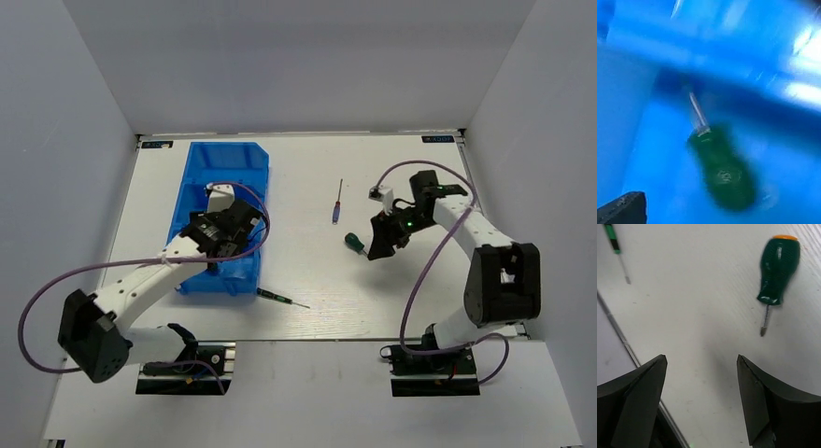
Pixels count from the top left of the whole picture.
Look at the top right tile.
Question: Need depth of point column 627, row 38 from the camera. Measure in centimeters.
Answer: 21.2

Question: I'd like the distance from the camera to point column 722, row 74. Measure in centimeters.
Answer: 19.3

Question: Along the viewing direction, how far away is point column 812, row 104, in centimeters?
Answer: 17.9

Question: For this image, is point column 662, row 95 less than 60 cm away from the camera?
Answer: Yes

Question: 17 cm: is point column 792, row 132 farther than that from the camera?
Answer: Yes

